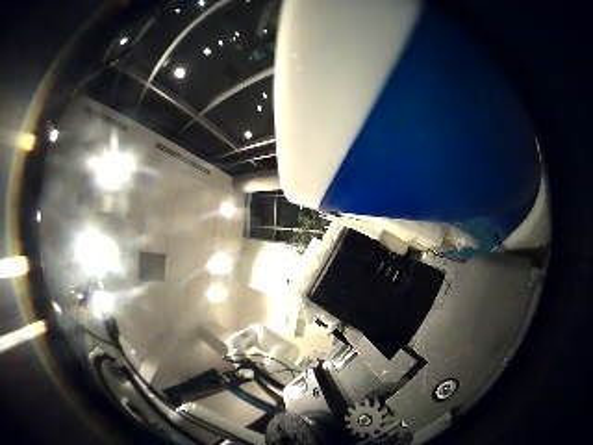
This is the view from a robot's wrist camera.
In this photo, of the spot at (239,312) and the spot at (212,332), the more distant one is the spot at (239,312).
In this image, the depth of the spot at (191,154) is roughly 8.8 feet.
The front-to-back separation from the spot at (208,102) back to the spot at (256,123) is 2.2 feet.
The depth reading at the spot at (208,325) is 9.1 feet.
